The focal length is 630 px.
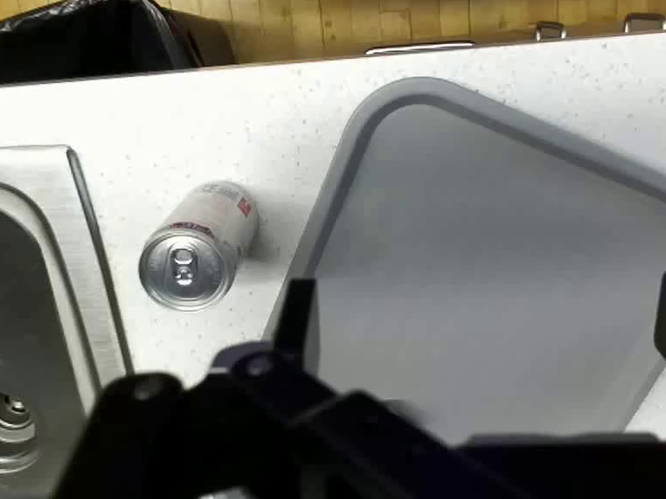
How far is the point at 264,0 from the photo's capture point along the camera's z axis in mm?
1236

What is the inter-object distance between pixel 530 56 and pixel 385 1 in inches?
34.29

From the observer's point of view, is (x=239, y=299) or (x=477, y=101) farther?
(x=239, y=299)

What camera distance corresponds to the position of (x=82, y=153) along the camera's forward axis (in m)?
0.467

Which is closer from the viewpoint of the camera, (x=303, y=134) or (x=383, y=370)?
(x=303, y=134)

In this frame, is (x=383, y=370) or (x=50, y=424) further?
(x=50, y=424)

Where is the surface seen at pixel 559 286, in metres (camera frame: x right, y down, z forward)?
(0.176, 0.029, 0.485)

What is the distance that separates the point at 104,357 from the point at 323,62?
29.5cm

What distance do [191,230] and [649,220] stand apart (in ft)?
1.092

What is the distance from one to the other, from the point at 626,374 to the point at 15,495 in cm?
66.7

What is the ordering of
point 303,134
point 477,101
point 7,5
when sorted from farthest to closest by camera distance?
point 7,5 > point 303,134 > point 477,101

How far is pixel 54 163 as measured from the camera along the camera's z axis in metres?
0.468

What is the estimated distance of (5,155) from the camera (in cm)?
46.8

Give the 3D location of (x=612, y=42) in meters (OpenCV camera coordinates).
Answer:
(0.193, -0.143, 0.422)

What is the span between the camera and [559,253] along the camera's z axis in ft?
1.561

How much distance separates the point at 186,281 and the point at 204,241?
0.028m

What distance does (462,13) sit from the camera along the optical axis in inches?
48.14

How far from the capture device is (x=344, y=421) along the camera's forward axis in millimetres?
92

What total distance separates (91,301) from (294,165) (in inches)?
7.69

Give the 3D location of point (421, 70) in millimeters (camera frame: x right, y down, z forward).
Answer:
(62, -125, 434)

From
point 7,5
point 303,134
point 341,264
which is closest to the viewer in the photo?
point 303,134

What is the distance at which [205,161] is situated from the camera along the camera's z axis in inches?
18.30

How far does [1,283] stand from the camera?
2.127 feet
